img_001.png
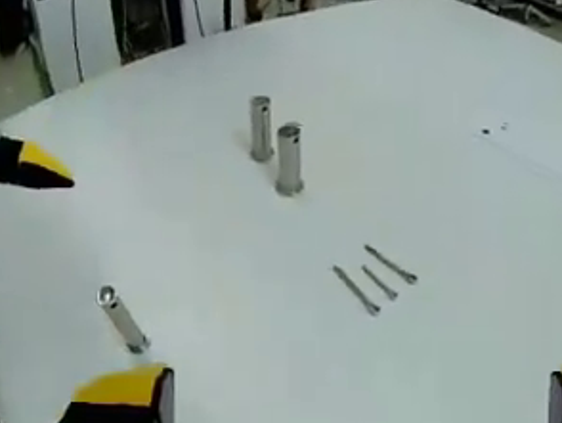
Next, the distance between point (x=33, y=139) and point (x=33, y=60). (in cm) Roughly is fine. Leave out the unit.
289

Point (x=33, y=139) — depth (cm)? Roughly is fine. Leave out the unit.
47

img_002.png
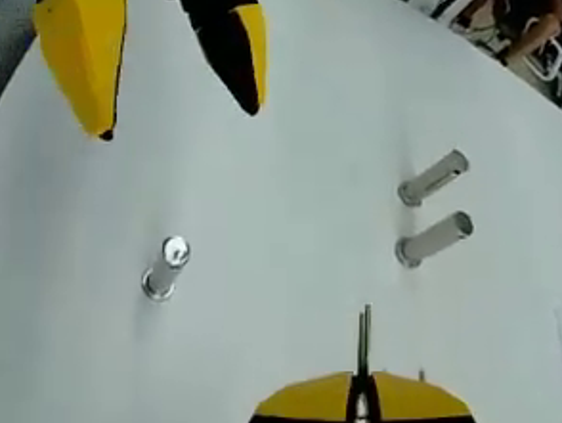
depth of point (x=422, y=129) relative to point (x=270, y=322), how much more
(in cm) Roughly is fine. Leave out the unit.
16

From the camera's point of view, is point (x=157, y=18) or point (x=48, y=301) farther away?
point (x=157, y=18)

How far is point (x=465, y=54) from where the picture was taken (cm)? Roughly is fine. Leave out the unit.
55

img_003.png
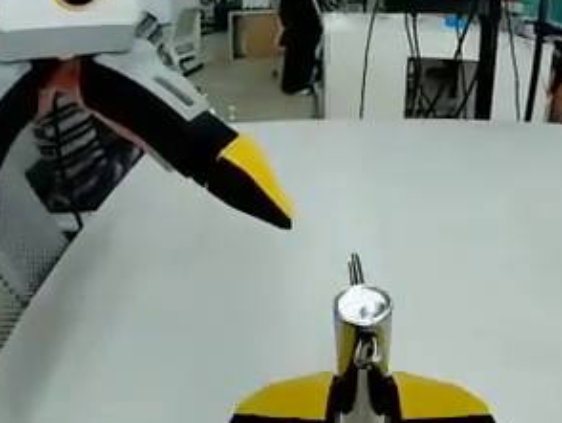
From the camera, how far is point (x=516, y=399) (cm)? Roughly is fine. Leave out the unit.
13

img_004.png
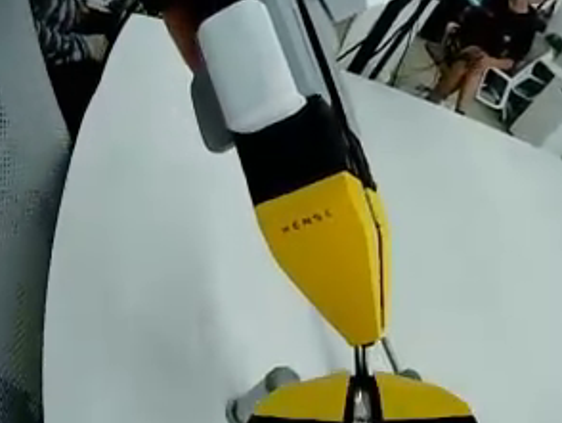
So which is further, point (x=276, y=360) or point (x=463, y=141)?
point (x=463, y=141)

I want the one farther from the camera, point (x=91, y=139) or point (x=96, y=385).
point (x=91, y=139)

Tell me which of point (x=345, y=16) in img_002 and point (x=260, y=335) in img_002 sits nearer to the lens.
point (x=260, y=335) in img_002

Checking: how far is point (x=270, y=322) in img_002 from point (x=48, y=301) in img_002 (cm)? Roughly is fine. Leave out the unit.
13

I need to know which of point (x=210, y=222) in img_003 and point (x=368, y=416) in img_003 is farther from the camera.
point (x=210, y=222) in img_003

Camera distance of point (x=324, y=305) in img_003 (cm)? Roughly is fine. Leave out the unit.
20

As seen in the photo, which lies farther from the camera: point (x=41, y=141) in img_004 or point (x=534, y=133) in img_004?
point (x=534, y=133) in img_004

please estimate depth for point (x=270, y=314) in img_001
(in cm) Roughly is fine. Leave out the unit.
29

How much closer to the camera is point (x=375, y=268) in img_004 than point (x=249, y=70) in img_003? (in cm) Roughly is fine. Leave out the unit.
462

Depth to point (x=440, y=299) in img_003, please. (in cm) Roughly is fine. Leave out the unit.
20

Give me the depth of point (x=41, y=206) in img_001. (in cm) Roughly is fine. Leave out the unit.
38

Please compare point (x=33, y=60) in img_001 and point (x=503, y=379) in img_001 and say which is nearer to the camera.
point (x=503, y=379) in img_001

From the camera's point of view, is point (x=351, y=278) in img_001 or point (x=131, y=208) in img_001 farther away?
point (x=131, y=208) in img_001

